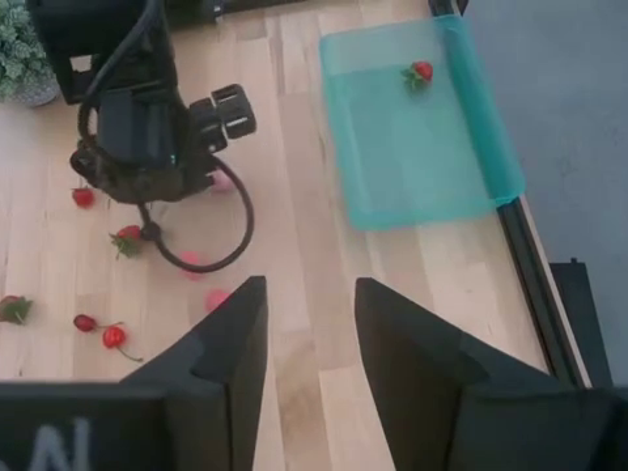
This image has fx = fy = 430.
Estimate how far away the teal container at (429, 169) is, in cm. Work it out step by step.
True span ≈ 19.3 cm
Edge pixels: (333, 139), (495, 107)
Apparent span = √((495 - 333)² + (139 - 107)²) = 165 px
Distance = focal length × true span / apparent span = 430 × 19.3 / 165 = 50.3 cm
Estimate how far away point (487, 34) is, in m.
1.611
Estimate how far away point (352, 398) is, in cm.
45.6
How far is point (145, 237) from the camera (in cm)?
52.5
